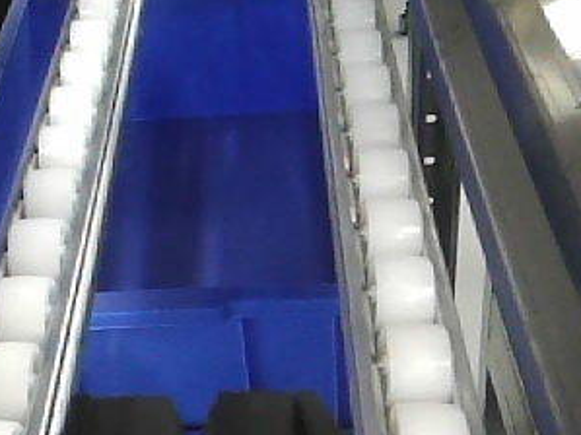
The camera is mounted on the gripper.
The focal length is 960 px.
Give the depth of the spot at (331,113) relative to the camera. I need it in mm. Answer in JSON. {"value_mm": 473}
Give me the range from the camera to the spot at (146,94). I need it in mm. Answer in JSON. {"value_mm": 1085}
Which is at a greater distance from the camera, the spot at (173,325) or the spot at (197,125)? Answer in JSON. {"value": "spot at (197,125)"}
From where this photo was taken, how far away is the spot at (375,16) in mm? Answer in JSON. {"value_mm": 538}
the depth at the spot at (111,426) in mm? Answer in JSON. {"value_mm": 100}
